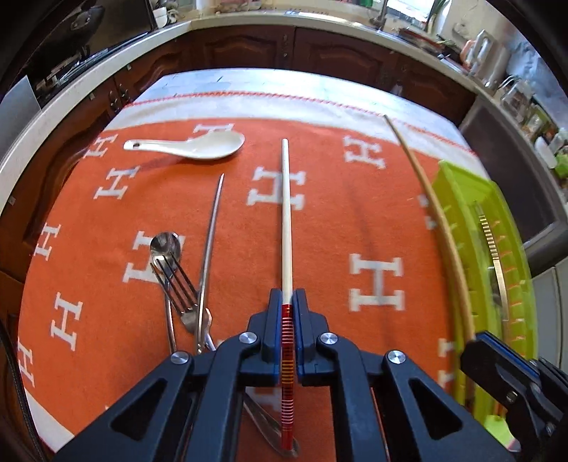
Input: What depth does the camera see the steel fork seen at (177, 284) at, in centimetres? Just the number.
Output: 13.9
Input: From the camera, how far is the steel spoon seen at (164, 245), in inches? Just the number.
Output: 5.6
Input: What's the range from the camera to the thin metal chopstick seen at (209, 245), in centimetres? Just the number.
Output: 15.4
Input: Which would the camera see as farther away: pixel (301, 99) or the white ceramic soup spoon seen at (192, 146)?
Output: pixel (301, 99)
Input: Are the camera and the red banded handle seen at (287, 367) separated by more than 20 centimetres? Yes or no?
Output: No.
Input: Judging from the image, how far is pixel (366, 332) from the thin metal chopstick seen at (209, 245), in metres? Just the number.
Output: 0.130
